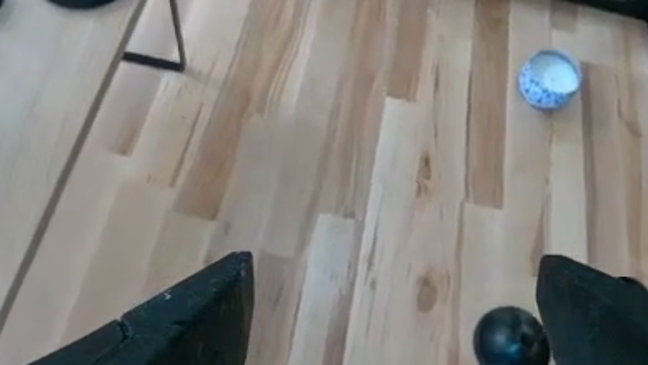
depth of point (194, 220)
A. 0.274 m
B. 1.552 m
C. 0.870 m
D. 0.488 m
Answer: D
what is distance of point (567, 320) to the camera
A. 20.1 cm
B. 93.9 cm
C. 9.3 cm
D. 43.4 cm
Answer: C
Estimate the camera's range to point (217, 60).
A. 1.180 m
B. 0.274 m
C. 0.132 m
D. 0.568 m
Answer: D
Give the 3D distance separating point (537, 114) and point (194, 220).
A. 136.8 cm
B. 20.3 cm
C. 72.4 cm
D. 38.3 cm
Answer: D
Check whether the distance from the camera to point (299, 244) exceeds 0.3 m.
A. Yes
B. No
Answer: A
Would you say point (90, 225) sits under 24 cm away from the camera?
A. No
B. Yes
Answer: A
